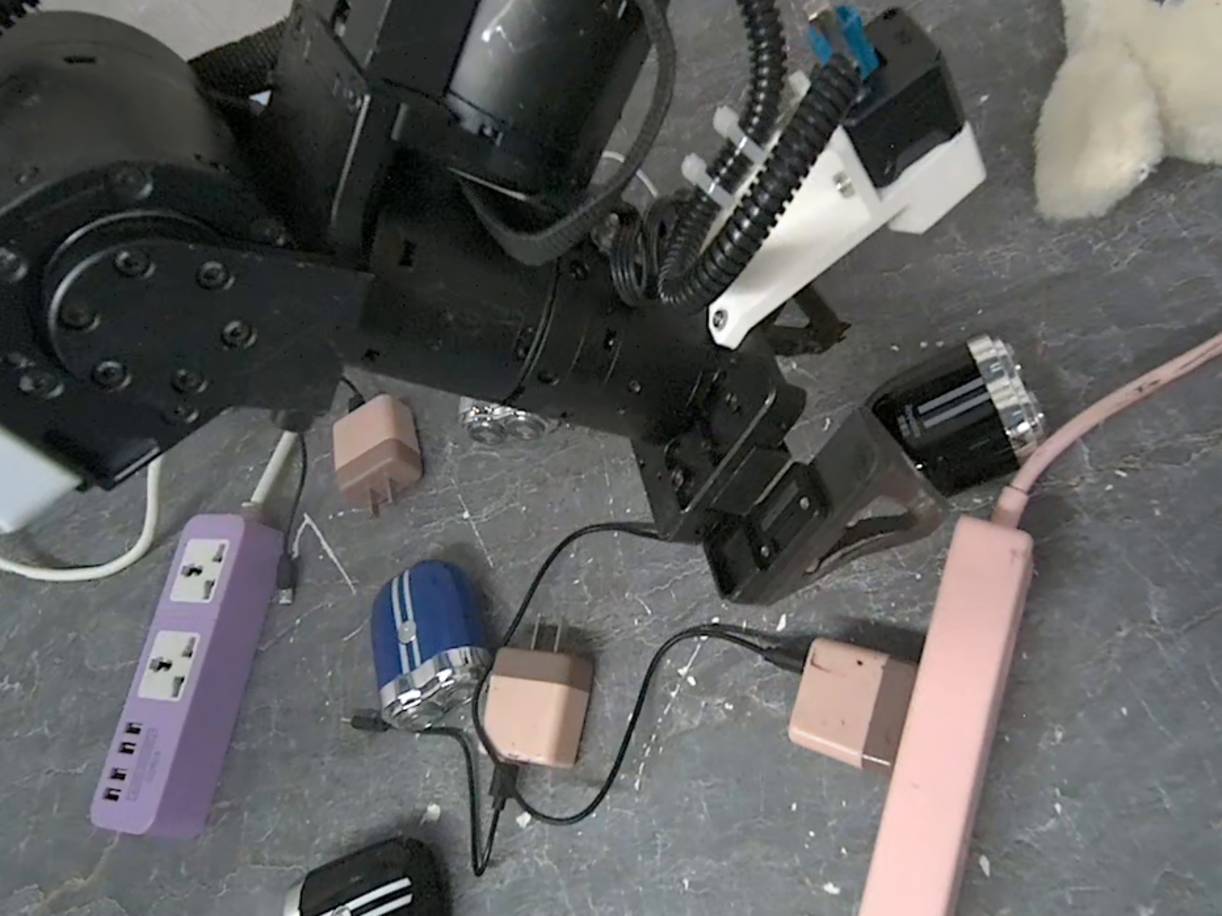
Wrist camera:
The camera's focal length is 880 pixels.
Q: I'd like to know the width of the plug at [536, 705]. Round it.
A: Close to 0.05 metres.
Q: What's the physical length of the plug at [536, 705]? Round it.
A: Roughly 0.07 metres.
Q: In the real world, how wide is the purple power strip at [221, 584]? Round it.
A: I'd put it at 0.06 metres.
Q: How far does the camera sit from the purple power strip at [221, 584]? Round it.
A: Maybe 0.48 metres.
